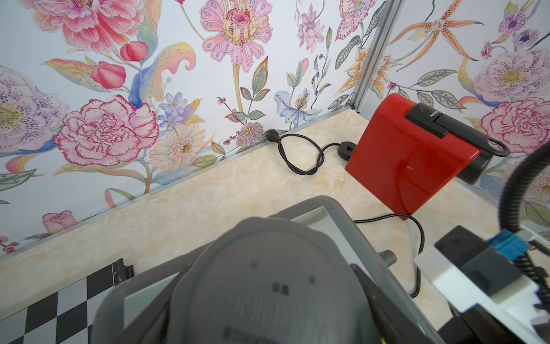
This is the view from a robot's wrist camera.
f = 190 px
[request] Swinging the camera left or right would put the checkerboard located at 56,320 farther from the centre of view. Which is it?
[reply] Right
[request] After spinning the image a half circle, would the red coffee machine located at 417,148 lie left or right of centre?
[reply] Left
